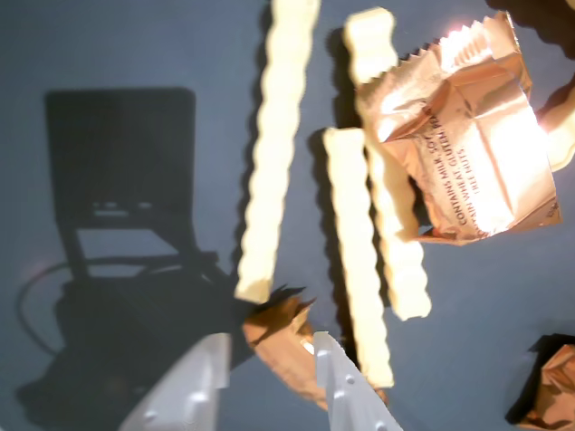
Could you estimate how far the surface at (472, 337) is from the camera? ~138 mm
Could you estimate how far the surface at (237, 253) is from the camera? ~127 mm
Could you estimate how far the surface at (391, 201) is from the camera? ~106 mm
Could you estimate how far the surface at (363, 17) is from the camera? ~96 mm
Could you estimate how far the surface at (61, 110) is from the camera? ~114 mm
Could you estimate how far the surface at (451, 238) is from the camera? ~93 mm
